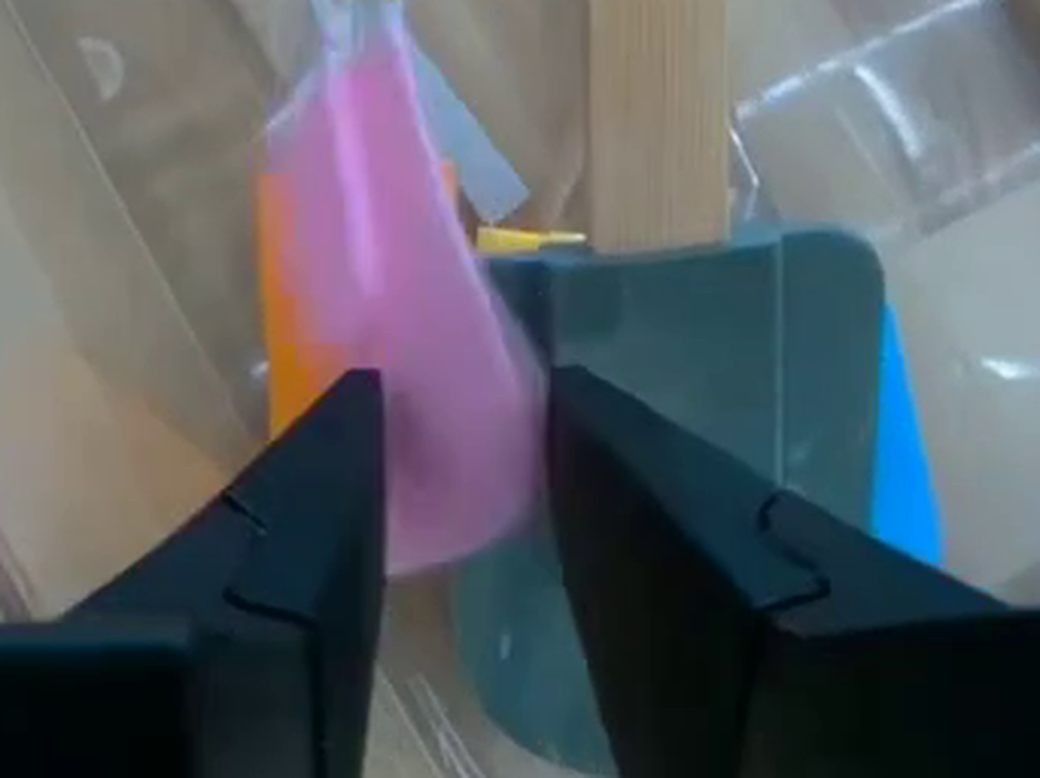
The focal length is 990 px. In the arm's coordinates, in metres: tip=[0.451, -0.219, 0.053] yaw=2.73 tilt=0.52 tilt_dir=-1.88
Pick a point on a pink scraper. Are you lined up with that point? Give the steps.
Pink scraper: at (409, 369)
Where the gripper would land: (484, 422)
Offset right in the image ≈ -0.009 m
Offset up in the image ≈ 0.006 m
Image right, in the arm's axes = (cos(yaw), sin(yaw)) = (cos(2.73), sin(2.73)) = (-0.916, 0.400)
Image up, in the arm's axes = (-sin(yaw), cos(yaw)) = (-0.400, -0.916)
Move = offset right · image right + offset up · image up = -0.009 · (-0.916, 0.400) + 0.006 · (-0.400, -0.916) = (0.006, -0.009) m
Target = tip + move = (0.451, -0.219) + (0.006, -0.009) = (0.457, -0.228) m
Distance to move = √(0.006² + (-0.009)²) = 0.011 m
Lined up (within 0.02 m)? 0.011 < 0.02, so yes
